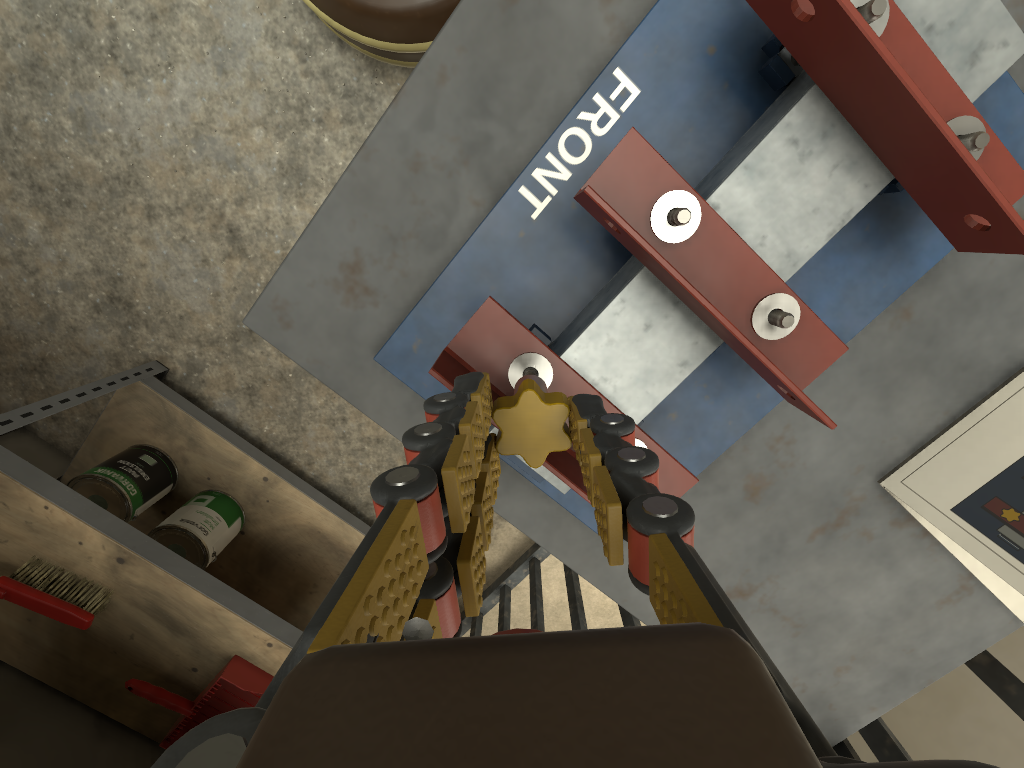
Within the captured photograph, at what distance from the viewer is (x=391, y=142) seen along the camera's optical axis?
265 millimetres

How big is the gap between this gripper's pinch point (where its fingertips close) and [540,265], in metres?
0.14

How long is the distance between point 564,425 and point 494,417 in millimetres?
29

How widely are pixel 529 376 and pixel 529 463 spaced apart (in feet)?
0.17

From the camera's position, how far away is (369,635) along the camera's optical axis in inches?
2.85

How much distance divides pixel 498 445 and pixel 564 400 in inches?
1.22

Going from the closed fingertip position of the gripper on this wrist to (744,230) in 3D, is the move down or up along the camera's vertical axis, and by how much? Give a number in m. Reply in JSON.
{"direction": "up", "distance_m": 0.097}

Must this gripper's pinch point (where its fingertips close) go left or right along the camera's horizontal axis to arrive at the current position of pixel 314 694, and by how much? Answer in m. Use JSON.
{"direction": "left", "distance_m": 0.020}

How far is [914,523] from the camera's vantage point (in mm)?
338

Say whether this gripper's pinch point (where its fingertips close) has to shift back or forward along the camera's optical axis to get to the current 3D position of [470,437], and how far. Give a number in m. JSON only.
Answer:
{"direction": "back", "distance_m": 0.035}

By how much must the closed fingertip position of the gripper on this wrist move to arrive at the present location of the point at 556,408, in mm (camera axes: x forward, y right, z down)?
(7, 9, -12)

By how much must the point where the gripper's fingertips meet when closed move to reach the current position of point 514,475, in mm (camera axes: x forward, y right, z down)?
(163, -6, 45)

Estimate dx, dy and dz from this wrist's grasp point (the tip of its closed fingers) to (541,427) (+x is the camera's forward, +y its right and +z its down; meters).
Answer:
(0.009, 0.004, -0.004)

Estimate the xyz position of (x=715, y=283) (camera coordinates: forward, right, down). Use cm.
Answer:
(23.2, 10.3, -5.1)

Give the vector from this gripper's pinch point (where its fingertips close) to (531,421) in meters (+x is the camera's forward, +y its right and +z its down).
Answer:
(0.009, 0.000, -0.007)

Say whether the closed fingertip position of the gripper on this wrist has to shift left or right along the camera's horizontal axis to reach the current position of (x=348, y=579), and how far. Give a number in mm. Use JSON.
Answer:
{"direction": "left", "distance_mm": 34}

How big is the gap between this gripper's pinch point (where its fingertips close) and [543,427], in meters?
0.01

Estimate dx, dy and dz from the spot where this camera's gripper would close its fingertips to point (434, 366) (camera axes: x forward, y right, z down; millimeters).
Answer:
(46, -43, -29)

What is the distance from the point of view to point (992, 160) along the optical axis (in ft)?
0.70

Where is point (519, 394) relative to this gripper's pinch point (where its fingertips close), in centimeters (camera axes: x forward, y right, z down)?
(0.8, -0.5, -1.7)
